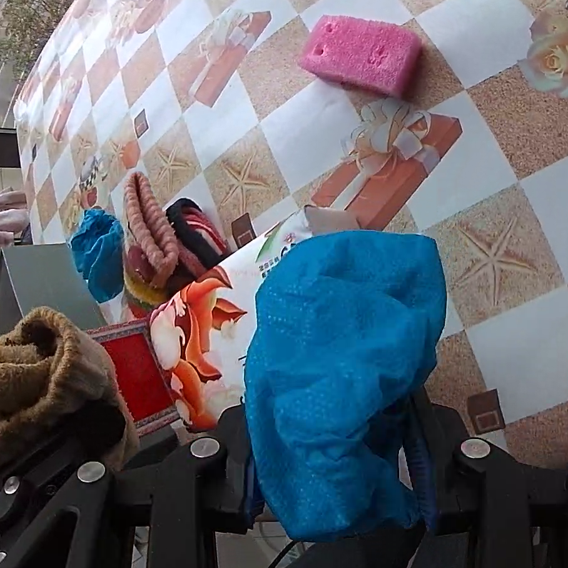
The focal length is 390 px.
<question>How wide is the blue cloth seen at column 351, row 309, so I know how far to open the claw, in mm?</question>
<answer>36 mm</answer>
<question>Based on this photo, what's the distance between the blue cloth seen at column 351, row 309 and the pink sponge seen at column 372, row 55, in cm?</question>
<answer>17.9 cm</answer>
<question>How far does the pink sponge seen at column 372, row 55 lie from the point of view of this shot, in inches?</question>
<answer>7.9 in</answer>
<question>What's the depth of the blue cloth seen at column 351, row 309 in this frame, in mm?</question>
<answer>88 mm</answer>
